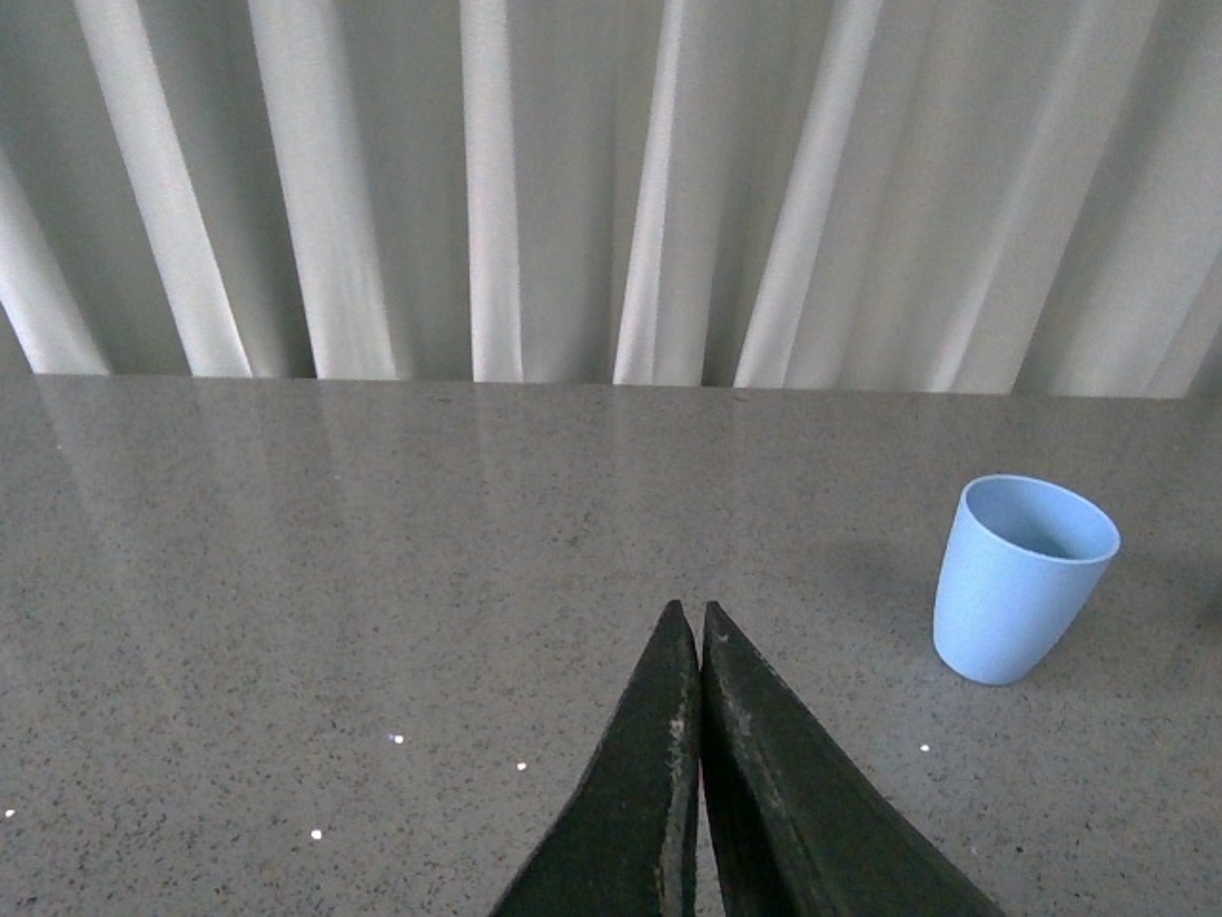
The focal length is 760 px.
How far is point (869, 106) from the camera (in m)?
0.58
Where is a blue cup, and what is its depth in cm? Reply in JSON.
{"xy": [990, 593], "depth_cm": 39.0}
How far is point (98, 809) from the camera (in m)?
0.35
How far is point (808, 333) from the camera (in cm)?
70.8
